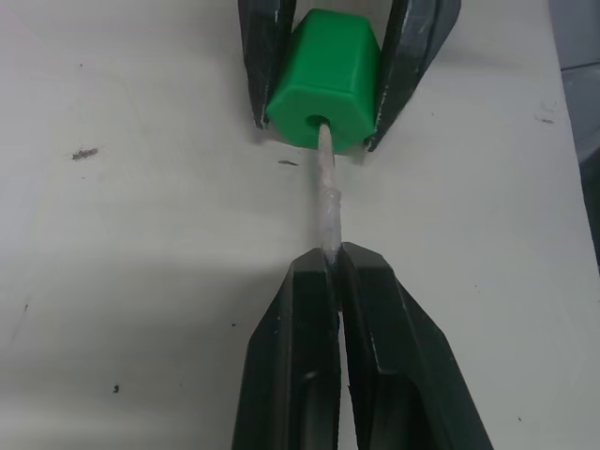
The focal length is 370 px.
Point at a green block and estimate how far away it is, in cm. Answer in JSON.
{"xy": [328, 82], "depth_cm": 9.4}
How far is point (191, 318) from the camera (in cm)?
9.8
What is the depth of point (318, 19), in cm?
10.0
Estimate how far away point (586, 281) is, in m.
0.113
